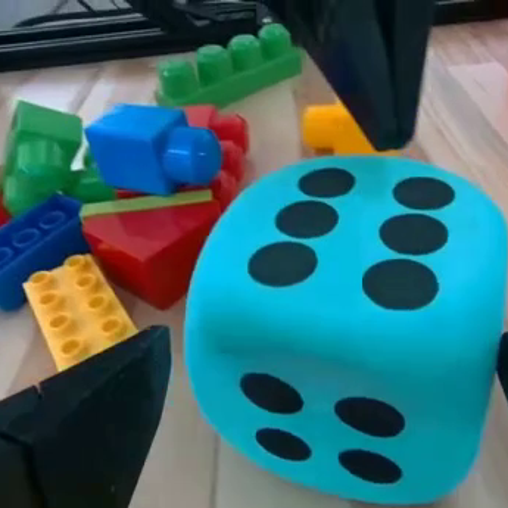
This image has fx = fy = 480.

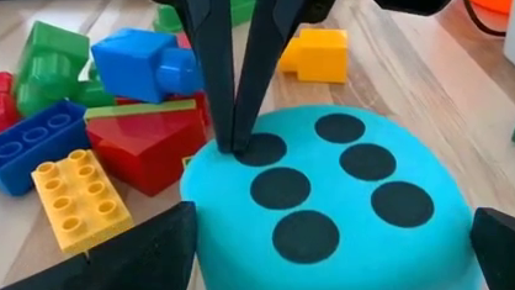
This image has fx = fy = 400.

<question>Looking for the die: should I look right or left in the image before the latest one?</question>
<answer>Right.</answer>
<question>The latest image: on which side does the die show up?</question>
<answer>Right.</answer>
